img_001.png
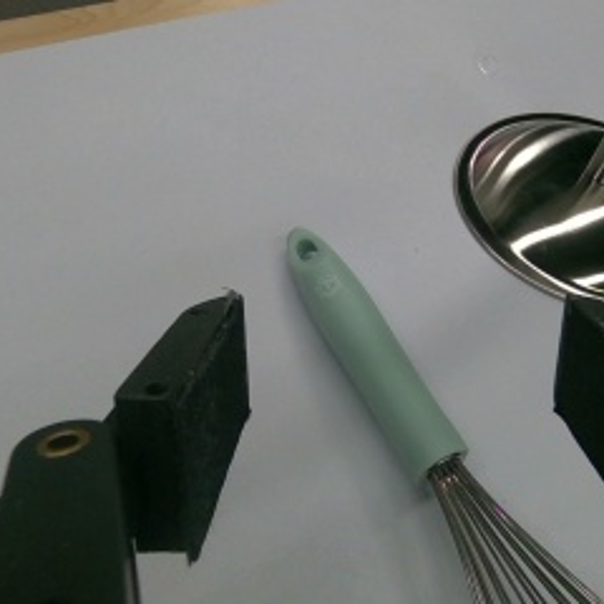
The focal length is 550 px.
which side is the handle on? right
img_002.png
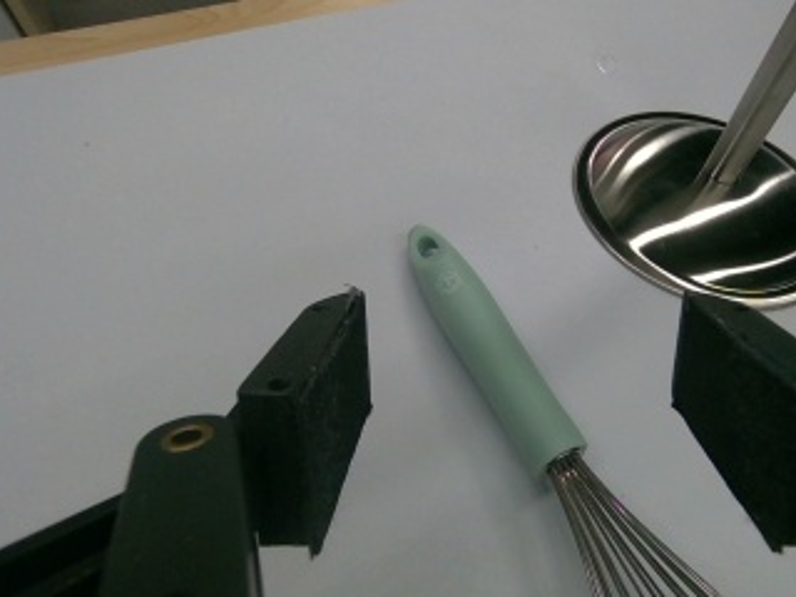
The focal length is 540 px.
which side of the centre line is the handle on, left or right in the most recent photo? right
